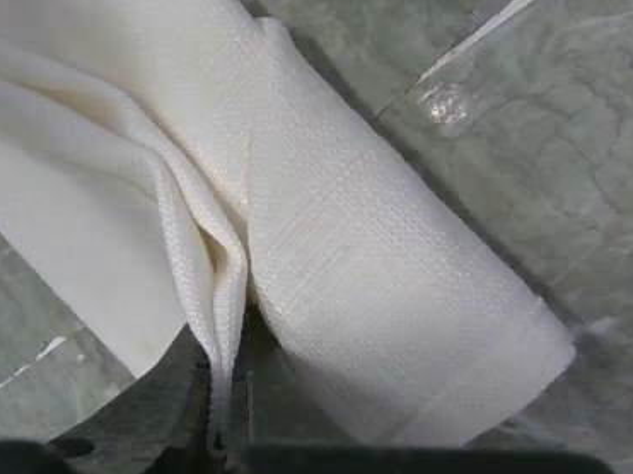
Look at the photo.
What's the range from the camera to the surface at (335, 145)? A rough figure will do.
5 in
What depth does the camera see the surface at (594, 72) at? A rough figure will do.
4 in
What's the camera depth reading for the surface at (139, 222)? A rough figure will do.
6 in
Please tell me the depth of the surface at (628, 188) as seen from the camera. A rough figure will do.
4 in
Checking: how far is the surface at (463, 420) from my camera right now? A rough figure will do.
5 in
